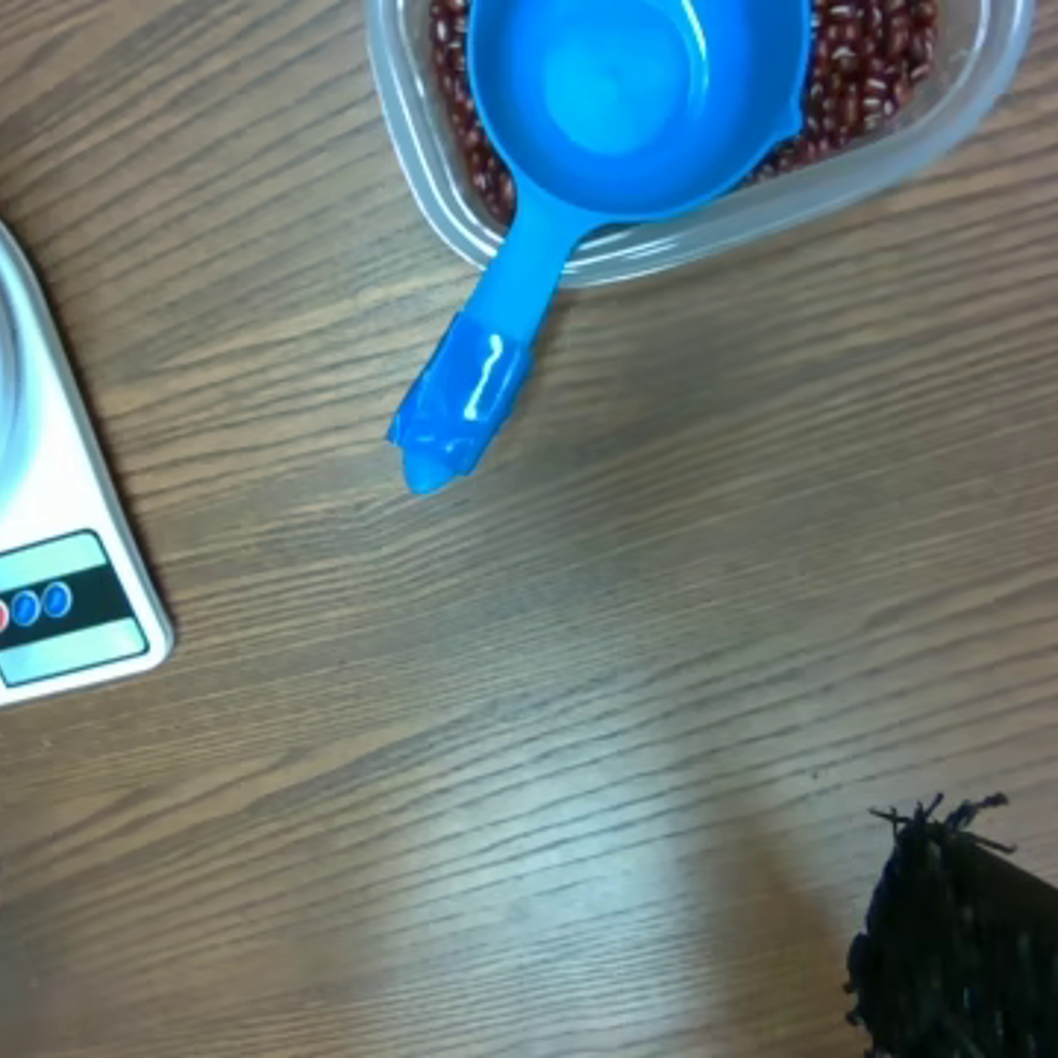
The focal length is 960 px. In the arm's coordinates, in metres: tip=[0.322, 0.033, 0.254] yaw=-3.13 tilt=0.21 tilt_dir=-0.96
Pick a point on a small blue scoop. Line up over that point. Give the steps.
Small blue scoop: pixel (636, 89)
Where the gripper would land: (512, 440)
Error right in the image ≈ 0.033 m
Error up in the image ≈ 0.109 m
Image right, in the arm's axes = (cos(yaw), sin(yaw)) = (cos(-3.13), sin(-3.13)) = (-1.000, -0.012)
Image up, in the arm's axes = (-sin(yaw), cos(yaw)) = (0.012, -1.000)
Move = error right × image right + error up × image up = 0.033 × (-1.000, -0.012) + 0.109 × (0.012, -1.000) = (-0.032, -0.109) m
Target = tip + move = (0.322, 0.033) + (-0.032, -0.109) = (0.290, -0.076) m
Length of the move = √((-0.032)² + (-0.109)²) = 0.114 m
Lined up before moving (within 0.02 m)? 0.114 ≥ 0.02, so no
